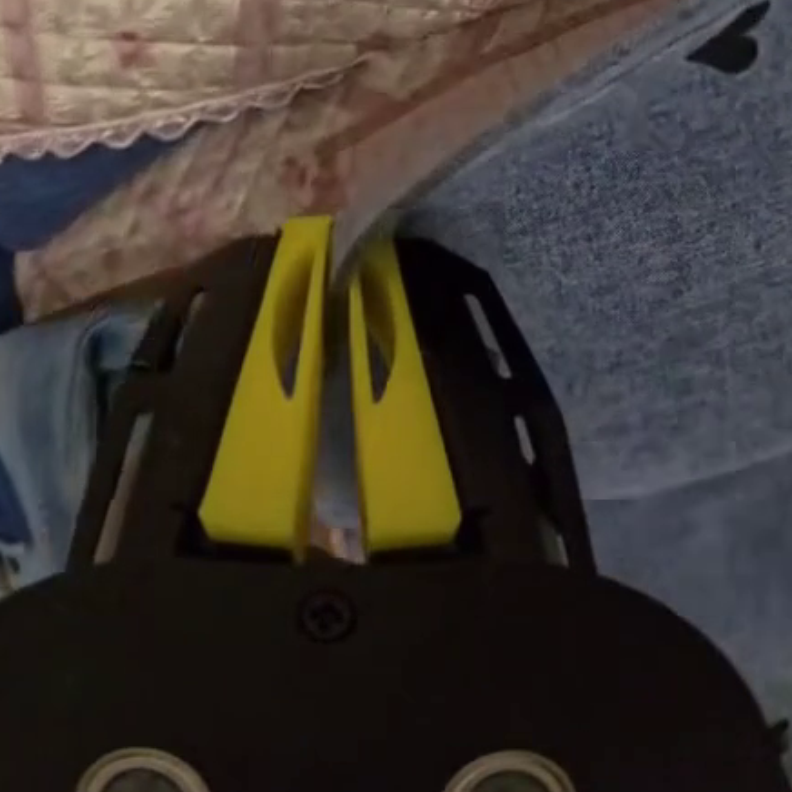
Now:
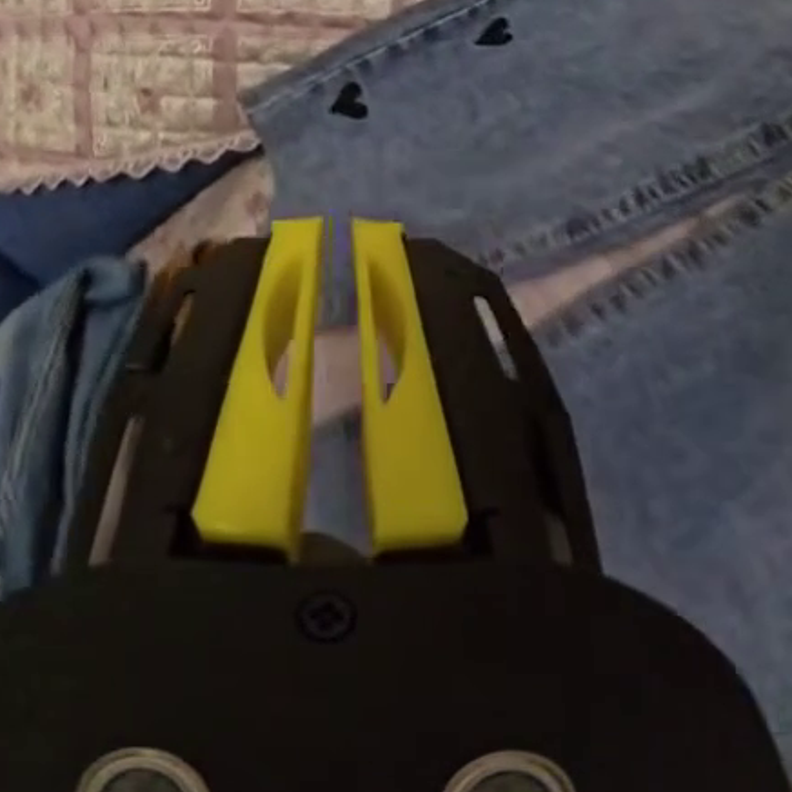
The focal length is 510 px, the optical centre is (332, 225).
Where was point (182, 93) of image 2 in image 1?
[186, 39]
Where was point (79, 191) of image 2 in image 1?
[31, 165]
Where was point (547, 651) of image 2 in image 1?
on the gripper
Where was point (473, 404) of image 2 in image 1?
on the gripper
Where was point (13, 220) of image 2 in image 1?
out of view
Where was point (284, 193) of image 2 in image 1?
[343, 181]
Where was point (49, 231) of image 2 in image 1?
out of view
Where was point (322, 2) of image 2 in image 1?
out of view
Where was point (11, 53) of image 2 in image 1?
out of view
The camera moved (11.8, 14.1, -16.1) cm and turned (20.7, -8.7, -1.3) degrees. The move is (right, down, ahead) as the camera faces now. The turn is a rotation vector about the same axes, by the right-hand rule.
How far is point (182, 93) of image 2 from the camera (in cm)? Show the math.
Match in image 1: (186, 39)
Lens distortion: too large to triangulate
Estimated depth ≈ 53.3 cm
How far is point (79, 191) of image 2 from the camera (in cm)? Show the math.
Match in image 1: (31, 165)
Lens distortion: too large to triangulate
Estimated depth ≈ 61.0 cm
